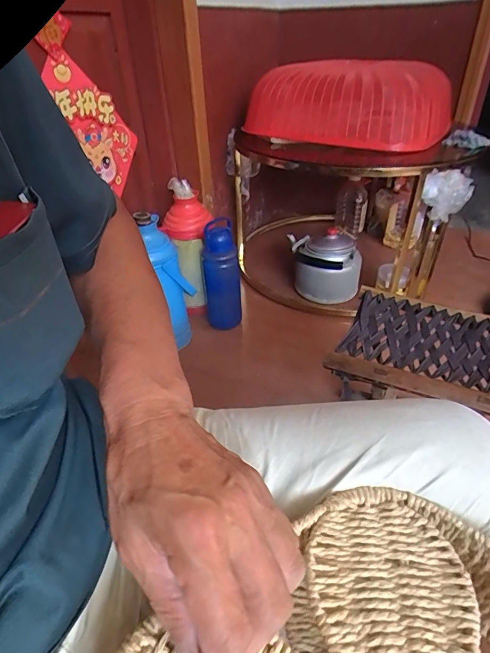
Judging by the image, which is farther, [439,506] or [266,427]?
[266,427]

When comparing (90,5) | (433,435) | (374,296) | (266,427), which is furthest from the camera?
(90,5)

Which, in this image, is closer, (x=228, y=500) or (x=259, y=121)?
(x=228, y=500)

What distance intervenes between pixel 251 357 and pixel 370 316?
501 mm

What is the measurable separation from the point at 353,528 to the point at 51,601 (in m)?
0.200

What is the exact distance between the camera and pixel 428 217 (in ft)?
3.356

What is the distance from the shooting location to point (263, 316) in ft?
4.158

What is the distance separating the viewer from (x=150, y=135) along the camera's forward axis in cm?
109.5

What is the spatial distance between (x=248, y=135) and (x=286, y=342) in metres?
0.608

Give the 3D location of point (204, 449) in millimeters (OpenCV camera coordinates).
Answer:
(-24, 73, 236)

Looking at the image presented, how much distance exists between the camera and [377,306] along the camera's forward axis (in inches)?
30.17

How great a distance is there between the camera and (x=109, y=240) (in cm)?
34.7

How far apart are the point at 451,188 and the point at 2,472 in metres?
1.086

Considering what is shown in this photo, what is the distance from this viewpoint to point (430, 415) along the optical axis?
0.339 m

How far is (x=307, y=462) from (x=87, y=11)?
41.91 inches

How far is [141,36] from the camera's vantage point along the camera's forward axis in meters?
0.946

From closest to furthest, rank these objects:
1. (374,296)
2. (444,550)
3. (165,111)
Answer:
(444,550)
(374,296)
(165,111)

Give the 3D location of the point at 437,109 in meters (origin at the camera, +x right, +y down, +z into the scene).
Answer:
(0.454, -0.510, 0.935)

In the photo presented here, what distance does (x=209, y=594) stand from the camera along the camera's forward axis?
18.3 cm

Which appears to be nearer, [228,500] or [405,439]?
[228,500]

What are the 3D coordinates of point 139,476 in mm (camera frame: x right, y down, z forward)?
(-58, 83, 218)

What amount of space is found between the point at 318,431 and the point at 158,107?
1.015 m

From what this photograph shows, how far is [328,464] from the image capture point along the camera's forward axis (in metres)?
0.319
